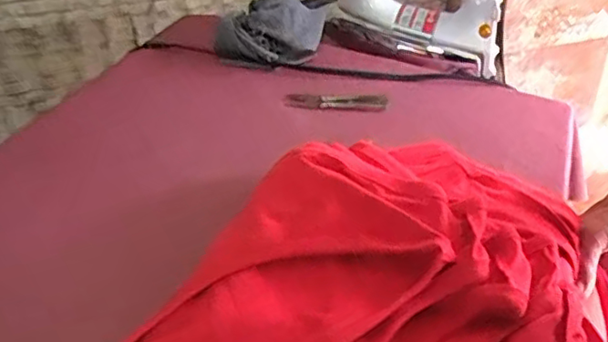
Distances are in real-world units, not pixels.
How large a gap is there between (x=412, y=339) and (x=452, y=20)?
1.536 feet

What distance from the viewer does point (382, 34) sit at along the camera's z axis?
78.3 cm

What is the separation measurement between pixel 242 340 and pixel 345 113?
32.0cm

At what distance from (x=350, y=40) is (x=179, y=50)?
0.23m

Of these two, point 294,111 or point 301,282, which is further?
point 294,111

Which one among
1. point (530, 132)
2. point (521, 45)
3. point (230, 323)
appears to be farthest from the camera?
point (521, 45)

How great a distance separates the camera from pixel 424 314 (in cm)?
36.9

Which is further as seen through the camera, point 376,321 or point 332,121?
point 332,121

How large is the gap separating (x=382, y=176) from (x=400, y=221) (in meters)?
0.04

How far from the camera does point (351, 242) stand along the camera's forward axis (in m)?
0.40

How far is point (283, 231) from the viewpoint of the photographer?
0.41 metres

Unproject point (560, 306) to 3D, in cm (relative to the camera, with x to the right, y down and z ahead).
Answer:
(16.4, 8.7, 37.5)

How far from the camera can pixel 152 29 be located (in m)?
0.87

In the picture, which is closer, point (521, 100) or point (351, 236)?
point (351, 236)

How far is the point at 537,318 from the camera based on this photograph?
0.37 m

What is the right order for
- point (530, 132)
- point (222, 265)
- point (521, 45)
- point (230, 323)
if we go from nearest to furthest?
point (230, 323) < point (222, 265) < point (530, 132) < point (521, 45)

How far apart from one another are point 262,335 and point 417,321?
0.308ft

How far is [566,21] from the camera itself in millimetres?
855

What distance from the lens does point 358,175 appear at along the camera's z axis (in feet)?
1.44

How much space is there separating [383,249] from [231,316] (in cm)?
10.8

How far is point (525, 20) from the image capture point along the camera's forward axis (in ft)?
2.73

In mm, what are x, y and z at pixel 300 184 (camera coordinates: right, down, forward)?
(-2, 10, 434)

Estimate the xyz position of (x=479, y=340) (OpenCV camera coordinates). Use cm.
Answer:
(10.7, 10.4, 36.3)
